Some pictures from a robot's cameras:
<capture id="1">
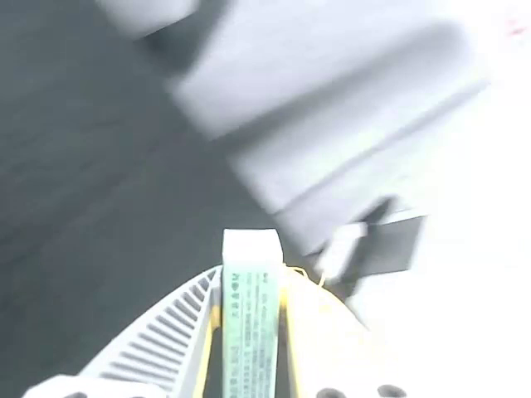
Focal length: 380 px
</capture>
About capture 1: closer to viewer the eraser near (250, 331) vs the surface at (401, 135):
the eraser near (250, 331)
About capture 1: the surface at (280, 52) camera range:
43.8 centimetres
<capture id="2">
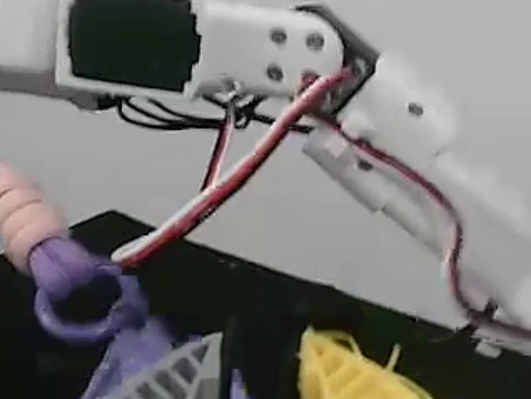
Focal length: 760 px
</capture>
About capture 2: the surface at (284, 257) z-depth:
84.2 centimetres
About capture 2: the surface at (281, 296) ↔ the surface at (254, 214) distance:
11.6 centimetres
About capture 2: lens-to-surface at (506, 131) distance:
71.7 centimetres
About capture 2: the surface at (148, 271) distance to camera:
77.3 centimetres
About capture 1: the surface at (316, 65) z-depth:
43.9 centimetres
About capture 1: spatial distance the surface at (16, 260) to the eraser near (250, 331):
24.6 centimetres
